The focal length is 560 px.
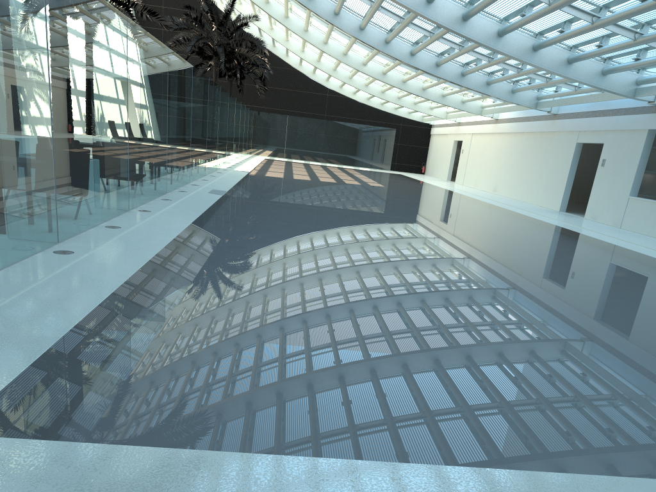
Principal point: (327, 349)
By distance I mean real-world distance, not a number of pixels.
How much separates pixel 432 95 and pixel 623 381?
24.3m

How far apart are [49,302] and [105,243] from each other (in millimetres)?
2294

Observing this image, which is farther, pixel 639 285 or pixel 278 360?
pixel 639 285

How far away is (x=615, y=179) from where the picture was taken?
16.2 metres

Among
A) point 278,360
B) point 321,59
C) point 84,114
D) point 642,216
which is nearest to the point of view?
point 278,360

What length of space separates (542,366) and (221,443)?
265 cm

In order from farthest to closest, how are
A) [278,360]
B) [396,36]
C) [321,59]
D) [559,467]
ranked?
[321,59]
[396,36]
[278,360]
[559,467]

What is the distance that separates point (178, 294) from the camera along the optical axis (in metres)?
4.88

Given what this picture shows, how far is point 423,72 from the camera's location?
2123 cm

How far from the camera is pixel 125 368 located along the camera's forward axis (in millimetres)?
3318

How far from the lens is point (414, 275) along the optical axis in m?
6.74

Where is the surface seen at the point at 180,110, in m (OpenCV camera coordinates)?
(-3.17, -5.14, 11.99)

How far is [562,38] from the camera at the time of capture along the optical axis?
12.3 m

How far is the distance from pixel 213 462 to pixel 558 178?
20247 millimetres

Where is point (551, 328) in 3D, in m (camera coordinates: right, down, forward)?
(2.09, -0.20, 5.22)

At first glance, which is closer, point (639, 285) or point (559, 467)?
point (559, 467)

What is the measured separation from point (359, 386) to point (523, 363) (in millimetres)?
1484

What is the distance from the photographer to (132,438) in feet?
8.52

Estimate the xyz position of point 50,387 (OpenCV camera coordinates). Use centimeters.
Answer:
(-148, 20, 298)

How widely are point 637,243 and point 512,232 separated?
2.98 m

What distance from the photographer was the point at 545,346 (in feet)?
15.3

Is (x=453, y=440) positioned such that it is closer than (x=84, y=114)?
Yes

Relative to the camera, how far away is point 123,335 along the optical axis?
381cm
